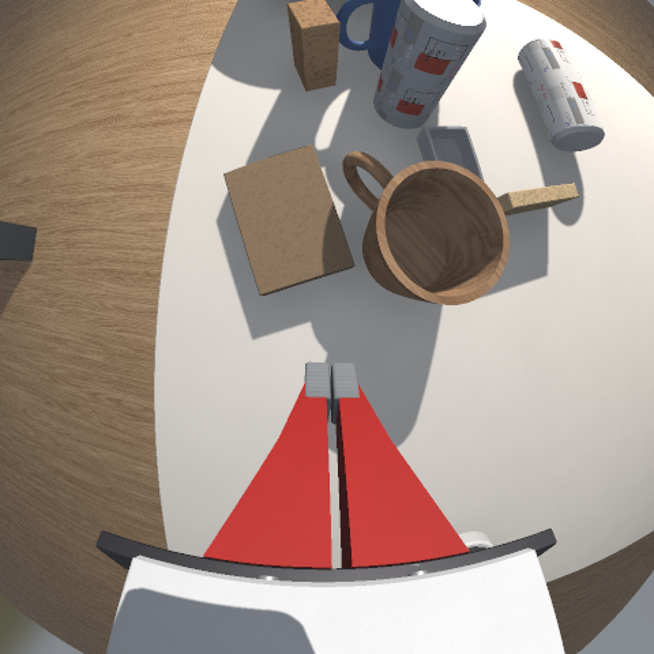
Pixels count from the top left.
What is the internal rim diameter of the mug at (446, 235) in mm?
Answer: 76 millimeters
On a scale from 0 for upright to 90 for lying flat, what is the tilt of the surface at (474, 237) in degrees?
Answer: 3 deg
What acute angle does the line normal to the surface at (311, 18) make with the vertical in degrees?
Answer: 0 deg
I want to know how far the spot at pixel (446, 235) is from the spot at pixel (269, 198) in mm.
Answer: 145 millimeters
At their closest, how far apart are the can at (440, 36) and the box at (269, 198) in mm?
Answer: 73 millimeters
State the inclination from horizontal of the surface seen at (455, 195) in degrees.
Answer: 88 deg
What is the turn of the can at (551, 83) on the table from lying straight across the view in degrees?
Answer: 83 deg
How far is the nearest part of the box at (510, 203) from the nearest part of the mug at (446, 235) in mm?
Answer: 40 millimeters
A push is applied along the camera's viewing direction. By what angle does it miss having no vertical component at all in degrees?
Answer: 84 deg
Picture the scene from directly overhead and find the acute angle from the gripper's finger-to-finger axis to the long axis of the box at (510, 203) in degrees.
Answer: 19 deg
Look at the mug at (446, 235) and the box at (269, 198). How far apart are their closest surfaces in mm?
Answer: 10 millimeters
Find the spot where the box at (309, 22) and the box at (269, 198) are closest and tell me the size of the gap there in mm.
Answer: 72 millimeters
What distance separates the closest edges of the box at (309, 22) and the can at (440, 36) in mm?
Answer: 37 millimeters
